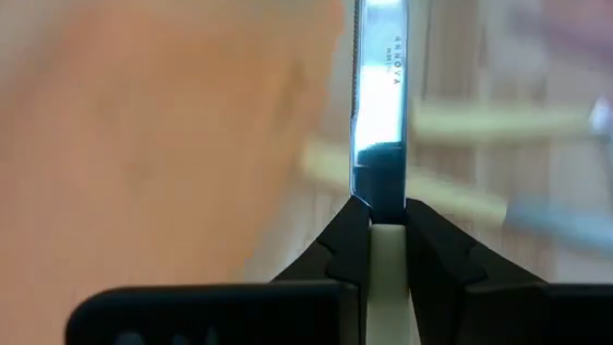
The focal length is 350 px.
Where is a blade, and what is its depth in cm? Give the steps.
Location: (379, 109)
Opposite edges: (353, 86), (405, 87)
Apparent span = sqrt((405 - 353)**2 + (87 - 86)**2) = 52 px
Physical span ~ 1.5 cm
Depth = focal length * physical span / apparent span = 350 * 1.5 / 52 = 10.1 cm
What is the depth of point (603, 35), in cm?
24.3
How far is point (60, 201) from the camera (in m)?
0.179
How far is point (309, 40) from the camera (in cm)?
22.5
